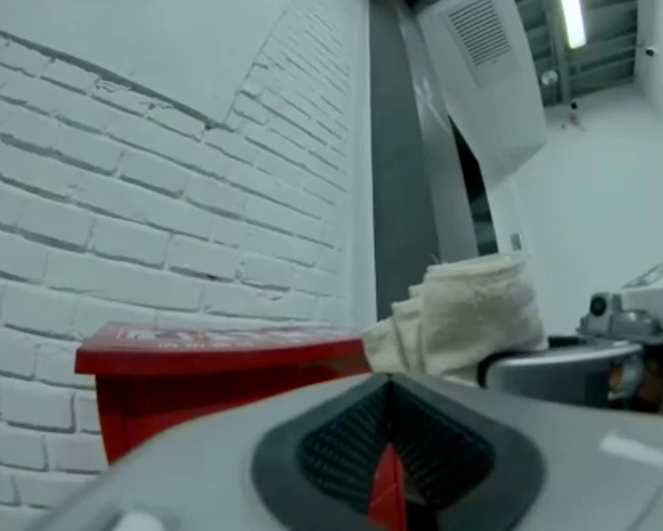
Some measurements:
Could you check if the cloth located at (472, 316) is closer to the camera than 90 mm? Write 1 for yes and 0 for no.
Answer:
0
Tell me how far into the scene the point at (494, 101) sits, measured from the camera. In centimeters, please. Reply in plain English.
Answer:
The estimated depth of the point at (494, 101) from the camera is 170.0 cm.
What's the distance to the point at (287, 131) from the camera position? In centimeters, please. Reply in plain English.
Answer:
The estimated depth of the point at (287, 131) from the camera is 58.1 cm.
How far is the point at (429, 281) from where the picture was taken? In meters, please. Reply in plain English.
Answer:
The depth of the point at (429, 281) is 0.126 m.
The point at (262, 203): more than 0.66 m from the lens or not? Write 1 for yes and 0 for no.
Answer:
0
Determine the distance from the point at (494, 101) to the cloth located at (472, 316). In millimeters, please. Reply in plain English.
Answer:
The estimated distance from the cloth located at (472, 316) to the point at (494, 101) is 2711 mm.
